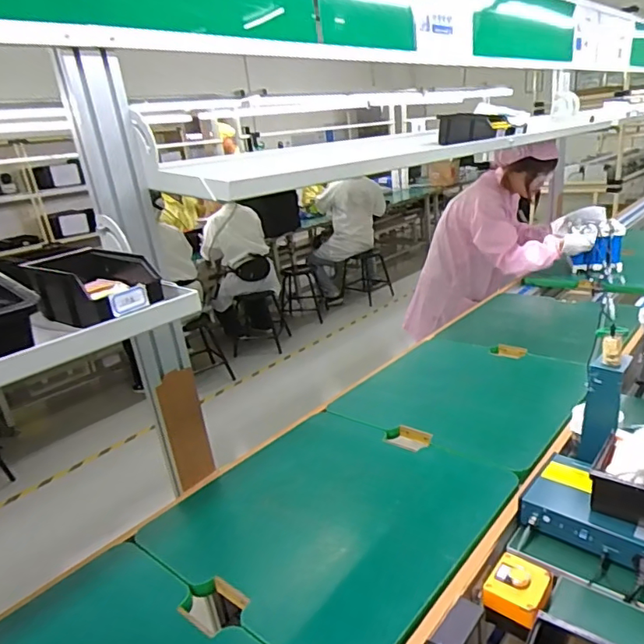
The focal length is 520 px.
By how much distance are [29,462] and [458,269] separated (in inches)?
79.70

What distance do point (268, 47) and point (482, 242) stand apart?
1170 mm

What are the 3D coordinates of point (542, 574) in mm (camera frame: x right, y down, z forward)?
(305, 349, 685)

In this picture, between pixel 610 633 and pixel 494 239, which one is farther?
pixel 494 239

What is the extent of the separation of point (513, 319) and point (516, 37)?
119.2 centimetres

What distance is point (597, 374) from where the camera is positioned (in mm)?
871

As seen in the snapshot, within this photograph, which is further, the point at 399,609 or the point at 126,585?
the point at 126,585

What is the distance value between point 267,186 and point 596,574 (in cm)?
75.0

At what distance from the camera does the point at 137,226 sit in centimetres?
83.2

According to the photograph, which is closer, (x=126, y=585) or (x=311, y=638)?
(x=311, y=638)

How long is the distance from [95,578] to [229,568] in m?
0.20

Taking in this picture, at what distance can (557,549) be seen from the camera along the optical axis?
754 mm

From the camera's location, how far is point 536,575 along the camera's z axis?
684 mm

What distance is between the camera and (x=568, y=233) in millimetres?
1942

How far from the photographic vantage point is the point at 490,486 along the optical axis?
854 millimetres

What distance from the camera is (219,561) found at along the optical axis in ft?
2.67

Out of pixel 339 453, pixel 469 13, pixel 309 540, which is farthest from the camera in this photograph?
pixel 469 13

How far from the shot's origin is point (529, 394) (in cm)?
117.7

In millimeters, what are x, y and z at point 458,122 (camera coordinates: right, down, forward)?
(349, -505, 1332)

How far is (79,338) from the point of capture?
1.964ft

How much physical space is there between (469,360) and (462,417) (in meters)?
0.24

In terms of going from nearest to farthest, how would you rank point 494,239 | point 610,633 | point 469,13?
1. point 610,633
2. point 469,13
3. point 494,239

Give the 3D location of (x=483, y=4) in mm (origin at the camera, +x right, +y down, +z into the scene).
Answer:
(697, -1355, 2260)
